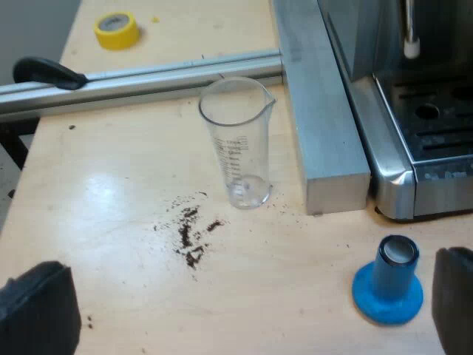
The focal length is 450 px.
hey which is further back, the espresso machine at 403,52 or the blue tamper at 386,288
the espresso machine

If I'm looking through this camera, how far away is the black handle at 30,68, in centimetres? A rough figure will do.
51 centimetres

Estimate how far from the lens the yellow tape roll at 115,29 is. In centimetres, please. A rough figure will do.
59 centimetres

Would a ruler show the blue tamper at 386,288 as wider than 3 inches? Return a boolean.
false

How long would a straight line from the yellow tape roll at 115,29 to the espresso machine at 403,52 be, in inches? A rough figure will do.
14 inches

